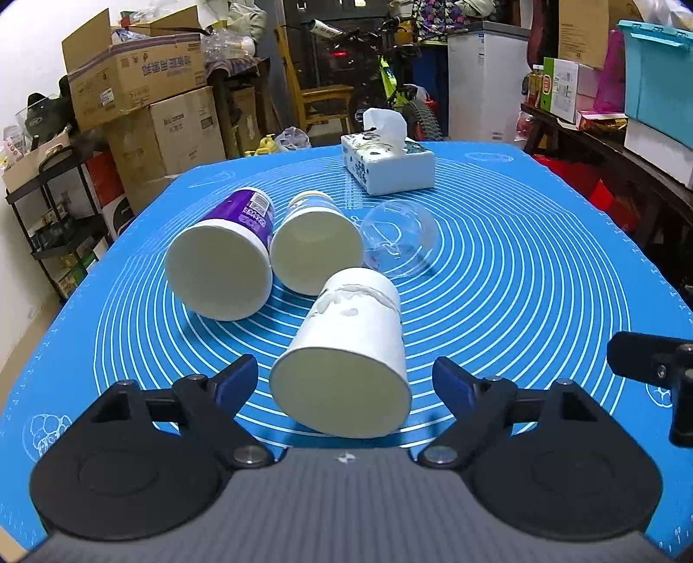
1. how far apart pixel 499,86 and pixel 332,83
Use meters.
Roughly 2.032 m
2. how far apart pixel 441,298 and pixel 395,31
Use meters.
Roughly 1.557 m
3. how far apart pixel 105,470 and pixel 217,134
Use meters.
Roughly 1.328 m
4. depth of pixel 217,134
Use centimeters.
Roughly 111.7 cm
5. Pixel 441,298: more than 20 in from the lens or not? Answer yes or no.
No
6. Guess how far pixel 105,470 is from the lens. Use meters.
Roughly 0.043 m
